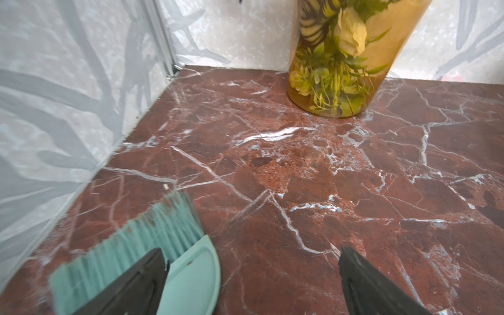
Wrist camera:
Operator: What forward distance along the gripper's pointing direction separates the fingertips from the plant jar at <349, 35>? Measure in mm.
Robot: 182 mm
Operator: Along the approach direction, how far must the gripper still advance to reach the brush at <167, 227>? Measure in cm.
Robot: 6.2 cm
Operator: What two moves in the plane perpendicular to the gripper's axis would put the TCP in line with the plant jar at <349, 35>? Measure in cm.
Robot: Right by 11.5 cm / up by 11.3 cm
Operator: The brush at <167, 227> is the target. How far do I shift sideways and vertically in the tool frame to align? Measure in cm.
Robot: Left by 8.2 cm / down by 4.9 cm
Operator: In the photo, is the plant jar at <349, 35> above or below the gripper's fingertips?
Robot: Above
